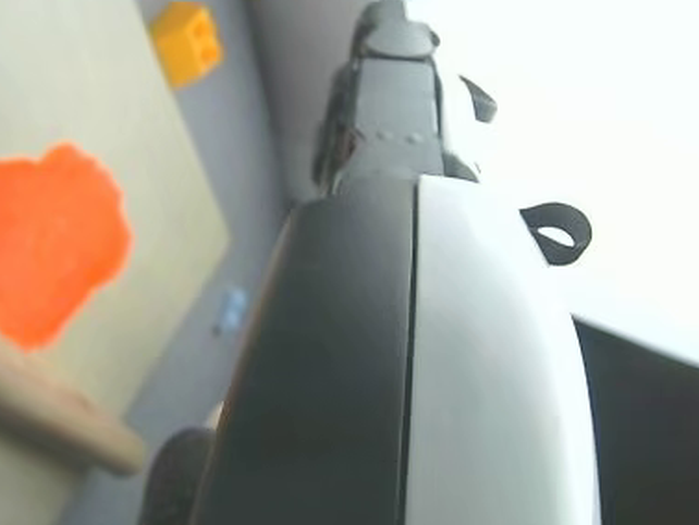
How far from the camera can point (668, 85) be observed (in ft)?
1.045

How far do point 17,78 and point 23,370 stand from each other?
0.117 meters

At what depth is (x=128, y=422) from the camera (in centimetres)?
39.6

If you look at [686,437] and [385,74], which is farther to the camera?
[686,437]

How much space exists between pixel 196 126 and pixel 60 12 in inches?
5.27

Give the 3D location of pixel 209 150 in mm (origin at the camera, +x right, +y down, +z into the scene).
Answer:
(-89, -71, 372)

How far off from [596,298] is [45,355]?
42.4 centimetres

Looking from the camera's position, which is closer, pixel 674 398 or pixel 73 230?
pixel 73 230

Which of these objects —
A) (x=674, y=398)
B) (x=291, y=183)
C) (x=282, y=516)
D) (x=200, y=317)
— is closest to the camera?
(x=282, y=516)

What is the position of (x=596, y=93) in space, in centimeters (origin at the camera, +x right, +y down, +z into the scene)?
(13.8, -9.5, 34.0)

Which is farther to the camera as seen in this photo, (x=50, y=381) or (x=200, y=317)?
(x=200, y=317)

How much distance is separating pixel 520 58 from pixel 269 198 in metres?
0.231

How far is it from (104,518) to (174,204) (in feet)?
0.791

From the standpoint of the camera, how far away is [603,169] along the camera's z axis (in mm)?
388

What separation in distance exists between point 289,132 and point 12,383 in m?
0.278

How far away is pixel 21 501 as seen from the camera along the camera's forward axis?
30.6 centimetres

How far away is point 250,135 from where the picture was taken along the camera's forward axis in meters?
0.415

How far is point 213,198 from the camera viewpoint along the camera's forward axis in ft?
1.257

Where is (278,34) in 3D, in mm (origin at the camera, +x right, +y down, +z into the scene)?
(-45, -143, 366)

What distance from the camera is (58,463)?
0.324 m

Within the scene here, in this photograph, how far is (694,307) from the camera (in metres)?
0.474

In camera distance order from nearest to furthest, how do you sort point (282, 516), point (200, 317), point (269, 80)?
point (282, 516) → point (269, 80) → point (200, 317)

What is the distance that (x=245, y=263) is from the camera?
1.607 feet
